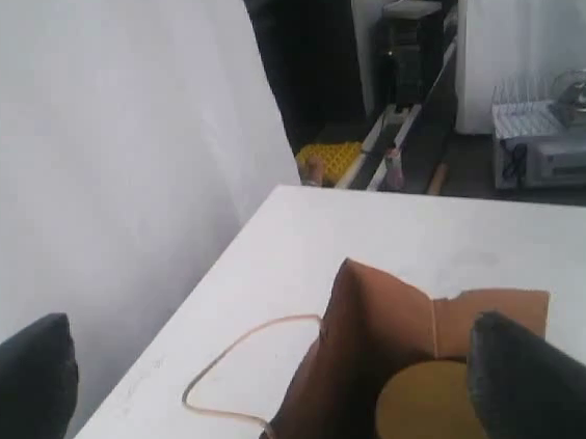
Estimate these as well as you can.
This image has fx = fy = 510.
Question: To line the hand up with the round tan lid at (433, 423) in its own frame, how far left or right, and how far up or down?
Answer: Move the gripper 9.9 centimeters to the right and 15.7 centimeters down.

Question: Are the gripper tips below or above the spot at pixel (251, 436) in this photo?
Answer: In the photo, the gripper tips are above the spot at pixel (251, 436).

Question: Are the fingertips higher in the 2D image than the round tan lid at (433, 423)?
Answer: Yes.

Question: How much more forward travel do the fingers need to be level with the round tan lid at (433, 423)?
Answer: It's 14.5 centimeters.

